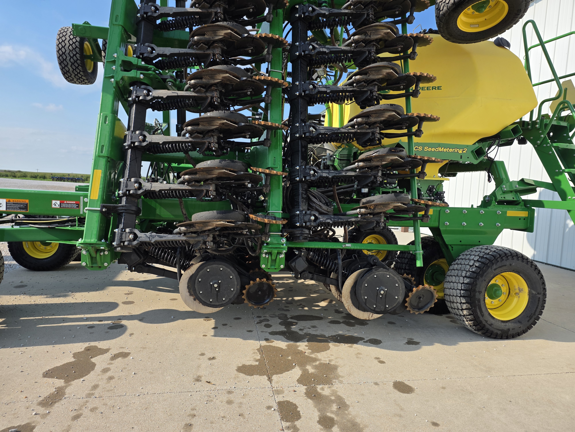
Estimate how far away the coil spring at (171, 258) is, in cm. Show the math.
Edges: (146, 248), (190, 261)
Actual span ≈ 39.3 cm
Span in pixels = √((190 - 146)² + (261 - 248)²) = 46 px
Focal length ≈ 380 px
Distance = focal length · actual span / span in pixels = 380 · 39.3 / 46 = 324.7 cm
